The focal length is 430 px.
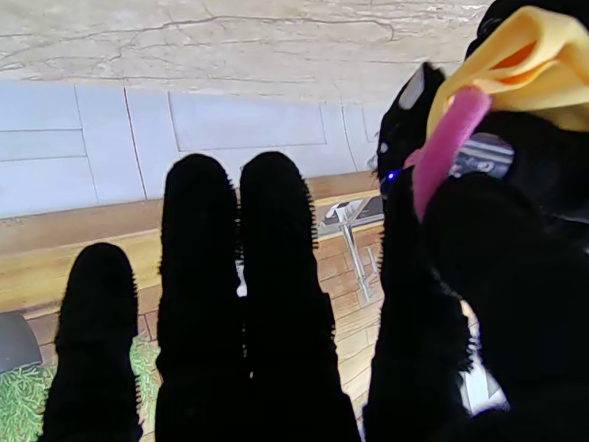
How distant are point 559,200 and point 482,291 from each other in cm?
6.9

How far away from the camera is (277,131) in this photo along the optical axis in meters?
0.591

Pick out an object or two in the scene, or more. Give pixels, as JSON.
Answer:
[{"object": "pink rod", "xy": [449, 145]}]

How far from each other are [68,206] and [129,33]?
0.605 feet

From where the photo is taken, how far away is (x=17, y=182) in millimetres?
379

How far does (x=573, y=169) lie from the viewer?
0.386ft

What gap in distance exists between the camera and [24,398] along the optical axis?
0.358m

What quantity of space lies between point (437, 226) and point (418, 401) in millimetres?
47

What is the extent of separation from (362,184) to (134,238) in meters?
0.378

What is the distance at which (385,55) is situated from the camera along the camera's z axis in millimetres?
432

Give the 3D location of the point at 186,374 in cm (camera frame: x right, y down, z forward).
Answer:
(-2.3, 3.3, 9.1)

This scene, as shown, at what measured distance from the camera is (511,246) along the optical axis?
7.3 centimetres

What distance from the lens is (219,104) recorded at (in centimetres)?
53.2

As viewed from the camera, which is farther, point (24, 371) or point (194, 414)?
point (24, 371)

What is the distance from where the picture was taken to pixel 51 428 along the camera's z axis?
97mm

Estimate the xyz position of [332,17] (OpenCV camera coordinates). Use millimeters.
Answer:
(28, -150, 321)

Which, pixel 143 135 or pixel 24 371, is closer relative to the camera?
pixel 24 371

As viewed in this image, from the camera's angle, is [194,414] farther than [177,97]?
No
